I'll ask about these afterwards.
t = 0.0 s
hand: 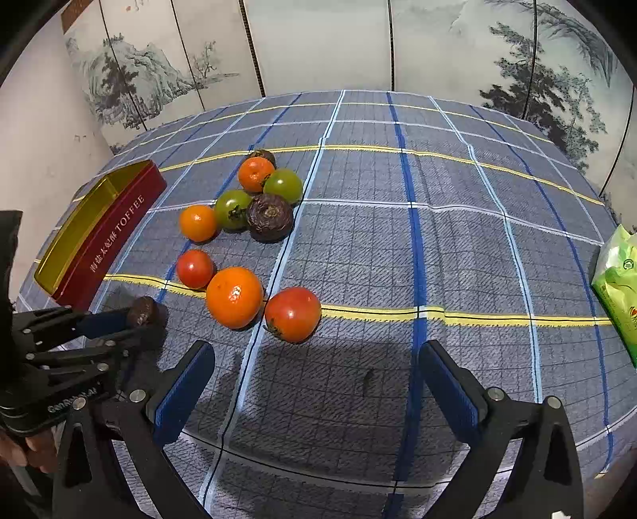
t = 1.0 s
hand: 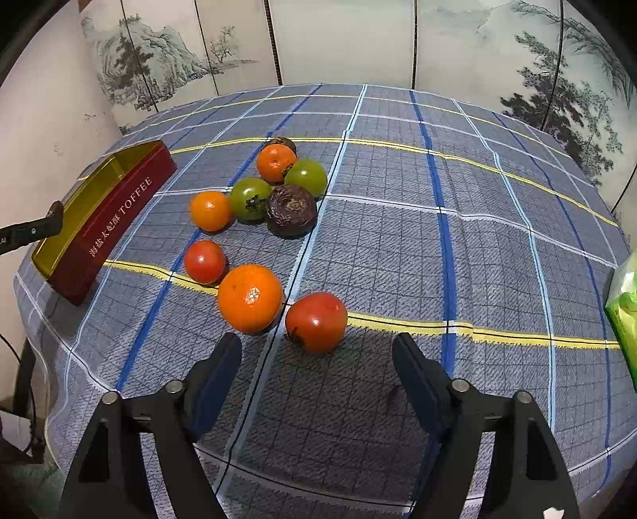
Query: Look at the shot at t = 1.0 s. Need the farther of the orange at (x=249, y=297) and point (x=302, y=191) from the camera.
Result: point (x=302, y=191)
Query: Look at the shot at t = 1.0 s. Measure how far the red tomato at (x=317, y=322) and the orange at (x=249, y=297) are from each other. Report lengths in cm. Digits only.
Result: 3.8
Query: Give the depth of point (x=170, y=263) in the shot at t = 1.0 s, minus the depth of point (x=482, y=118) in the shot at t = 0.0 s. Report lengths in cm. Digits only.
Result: -16.7
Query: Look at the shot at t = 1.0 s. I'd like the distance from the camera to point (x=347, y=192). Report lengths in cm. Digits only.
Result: 21.1
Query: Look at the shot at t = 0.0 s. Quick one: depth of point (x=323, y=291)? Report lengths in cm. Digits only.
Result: 16.9
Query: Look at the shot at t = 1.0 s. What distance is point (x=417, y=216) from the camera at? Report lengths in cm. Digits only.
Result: 18.8
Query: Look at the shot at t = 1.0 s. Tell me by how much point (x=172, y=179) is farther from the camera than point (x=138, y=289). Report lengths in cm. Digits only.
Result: 9.7
